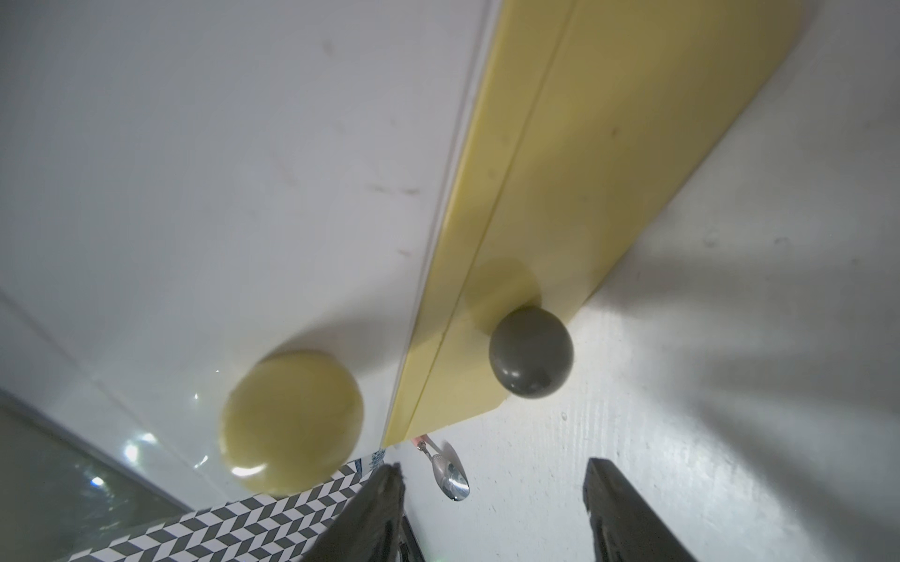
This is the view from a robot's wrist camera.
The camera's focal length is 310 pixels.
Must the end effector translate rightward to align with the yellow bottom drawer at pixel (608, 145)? Yes
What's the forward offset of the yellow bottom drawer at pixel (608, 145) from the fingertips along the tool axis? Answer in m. 0.013 m
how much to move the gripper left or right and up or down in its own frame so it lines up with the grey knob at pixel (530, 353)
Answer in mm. 17 mm to the right, then 27 mm up
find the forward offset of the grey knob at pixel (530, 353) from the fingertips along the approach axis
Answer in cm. 1.7 cm
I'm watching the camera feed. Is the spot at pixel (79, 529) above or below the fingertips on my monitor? Below
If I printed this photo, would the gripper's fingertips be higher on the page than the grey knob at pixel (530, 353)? No
